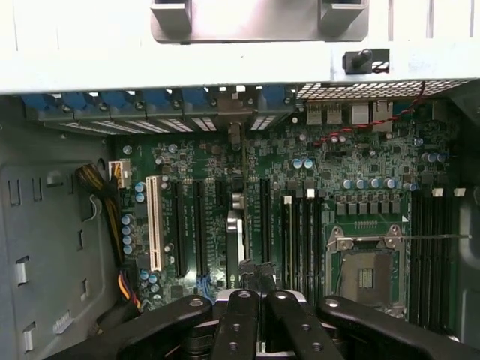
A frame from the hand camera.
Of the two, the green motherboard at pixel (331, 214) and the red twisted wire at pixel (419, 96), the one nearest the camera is the red twisted wire.
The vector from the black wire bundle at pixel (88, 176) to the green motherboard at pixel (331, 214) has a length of 0.209 meters.
